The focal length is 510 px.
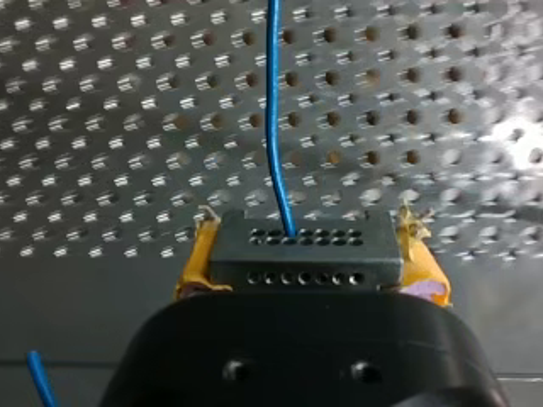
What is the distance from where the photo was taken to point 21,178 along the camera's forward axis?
0.286m

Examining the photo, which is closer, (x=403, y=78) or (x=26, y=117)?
(x=403, y=78)

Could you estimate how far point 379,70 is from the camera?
244 mm

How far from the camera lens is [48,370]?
12.12 inches

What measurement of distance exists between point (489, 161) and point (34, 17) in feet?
0.778

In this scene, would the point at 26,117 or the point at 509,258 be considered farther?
the point at 26,117

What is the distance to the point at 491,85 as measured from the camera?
239mm

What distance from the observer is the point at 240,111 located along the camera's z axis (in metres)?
0.258

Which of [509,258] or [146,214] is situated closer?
[509,258]

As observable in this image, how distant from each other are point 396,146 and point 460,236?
5.8 centimetres

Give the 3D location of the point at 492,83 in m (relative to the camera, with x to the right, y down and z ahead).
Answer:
(0.106, -0.057, 0.239)

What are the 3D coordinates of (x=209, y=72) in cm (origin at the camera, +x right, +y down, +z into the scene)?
(-3.1, -6.5, 25.7)

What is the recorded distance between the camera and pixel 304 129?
0.839 feet

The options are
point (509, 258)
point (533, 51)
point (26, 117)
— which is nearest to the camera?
point (533, 51)

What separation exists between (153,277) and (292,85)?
0.129 metres

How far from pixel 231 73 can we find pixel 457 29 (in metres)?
0.110

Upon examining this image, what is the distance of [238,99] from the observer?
259 millimetres

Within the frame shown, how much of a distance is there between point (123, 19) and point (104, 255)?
0.124 meters

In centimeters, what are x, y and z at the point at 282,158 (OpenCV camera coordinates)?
(0.6, -2.3, 26.1)

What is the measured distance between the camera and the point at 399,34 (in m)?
0.240

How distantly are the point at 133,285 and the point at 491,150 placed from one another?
7.99 inches

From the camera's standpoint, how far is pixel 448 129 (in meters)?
0.246

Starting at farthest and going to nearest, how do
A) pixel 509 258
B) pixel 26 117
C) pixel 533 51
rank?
pixel 26 117 → pixel 509 258 → pixel 533 51
